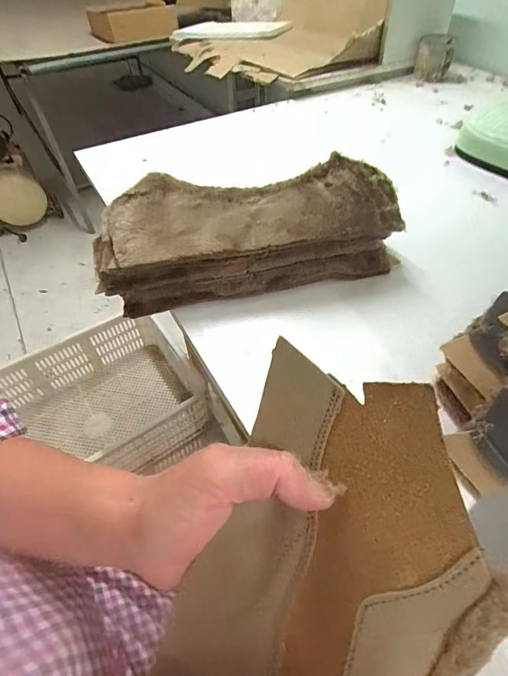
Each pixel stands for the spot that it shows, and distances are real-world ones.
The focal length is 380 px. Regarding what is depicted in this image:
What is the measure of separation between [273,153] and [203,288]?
0.709 metres

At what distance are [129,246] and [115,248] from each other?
0.017m

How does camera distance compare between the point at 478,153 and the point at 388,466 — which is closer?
the point at 388,466

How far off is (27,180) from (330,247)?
1.630 m

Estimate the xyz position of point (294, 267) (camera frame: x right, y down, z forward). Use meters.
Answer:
(0.050, -0.088, 0.468)

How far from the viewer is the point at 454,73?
0.997 metres

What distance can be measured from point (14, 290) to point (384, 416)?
1.712 m

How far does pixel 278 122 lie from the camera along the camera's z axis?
2.965ft

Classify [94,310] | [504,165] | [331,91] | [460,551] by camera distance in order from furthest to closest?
[94,310] > [331,91] > [504,165] > [460,551]

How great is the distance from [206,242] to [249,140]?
0.660 metres

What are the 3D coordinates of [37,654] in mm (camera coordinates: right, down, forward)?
(-104, 152, 181)

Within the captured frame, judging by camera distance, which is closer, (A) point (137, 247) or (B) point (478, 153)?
(A) point (137, 247)

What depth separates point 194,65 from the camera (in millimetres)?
1244

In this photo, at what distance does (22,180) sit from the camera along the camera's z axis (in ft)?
5.226

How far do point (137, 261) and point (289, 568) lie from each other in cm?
33.7

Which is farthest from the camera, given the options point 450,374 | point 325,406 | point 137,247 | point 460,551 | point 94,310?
point 94,310

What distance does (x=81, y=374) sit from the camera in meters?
1.240

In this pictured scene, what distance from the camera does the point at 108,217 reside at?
43.4 cm

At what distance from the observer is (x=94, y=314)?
1433 millimetres

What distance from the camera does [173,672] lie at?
18.6 cm

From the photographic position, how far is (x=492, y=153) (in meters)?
0.641

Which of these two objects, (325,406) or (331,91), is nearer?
(325,406)

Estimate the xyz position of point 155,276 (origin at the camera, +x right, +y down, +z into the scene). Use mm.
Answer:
(-112, -70, 429)
